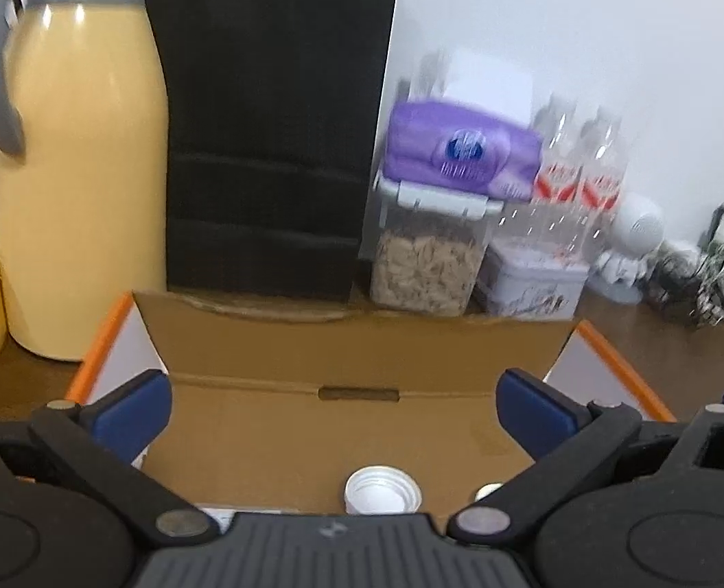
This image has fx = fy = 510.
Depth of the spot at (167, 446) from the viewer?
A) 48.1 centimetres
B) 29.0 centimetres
B)
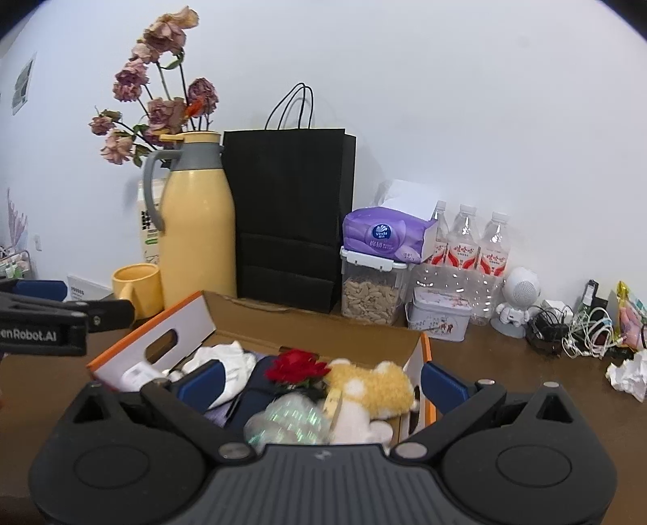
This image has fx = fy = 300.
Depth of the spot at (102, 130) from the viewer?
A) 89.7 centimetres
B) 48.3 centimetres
B)
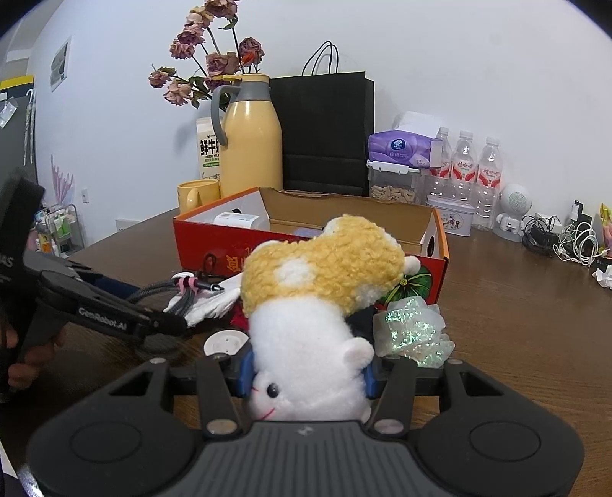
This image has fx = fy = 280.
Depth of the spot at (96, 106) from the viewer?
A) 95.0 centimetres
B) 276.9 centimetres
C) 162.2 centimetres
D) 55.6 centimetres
A)
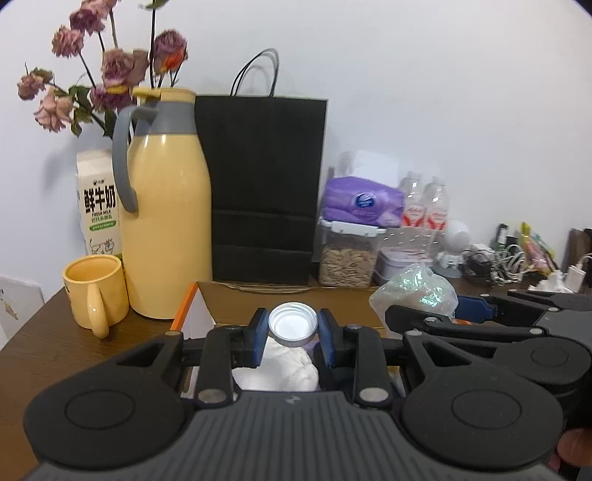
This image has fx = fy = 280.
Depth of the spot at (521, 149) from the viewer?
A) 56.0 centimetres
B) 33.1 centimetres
A)
